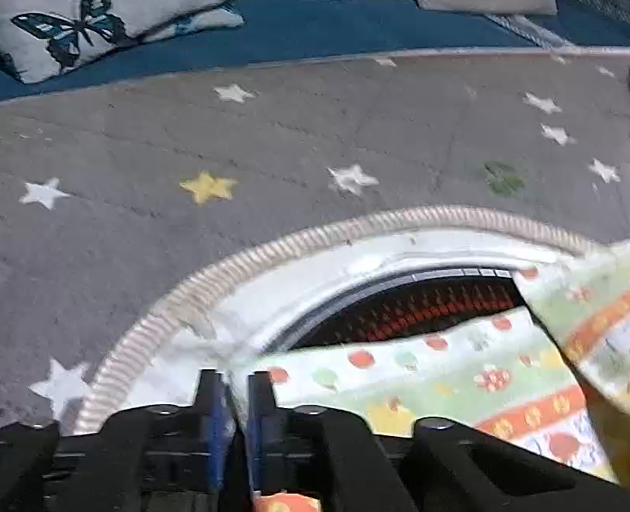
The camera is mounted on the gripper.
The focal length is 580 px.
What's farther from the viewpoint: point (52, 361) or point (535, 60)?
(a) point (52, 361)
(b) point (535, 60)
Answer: b
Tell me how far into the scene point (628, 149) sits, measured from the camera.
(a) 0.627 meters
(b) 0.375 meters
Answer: b
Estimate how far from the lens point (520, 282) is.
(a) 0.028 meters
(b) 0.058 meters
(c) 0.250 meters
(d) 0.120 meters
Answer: c
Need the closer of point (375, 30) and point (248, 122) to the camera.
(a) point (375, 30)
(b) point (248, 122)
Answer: b
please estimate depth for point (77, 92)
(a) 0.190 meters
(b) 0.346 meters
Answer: b
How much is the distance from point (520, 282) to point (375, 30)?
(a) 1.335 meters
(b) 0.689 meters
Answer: a
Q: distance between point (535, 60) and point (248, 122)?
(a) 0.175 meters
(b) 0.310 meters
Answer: b
